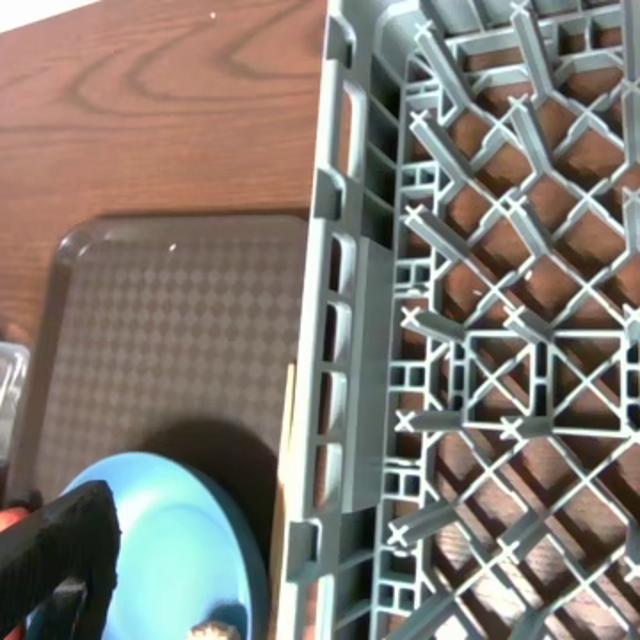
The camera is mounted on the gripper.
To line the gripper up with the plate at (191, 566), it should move 14.9 cm to the left and 27.0 cm down.
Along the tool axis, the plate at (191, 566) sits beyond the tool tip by 23.4 cm.
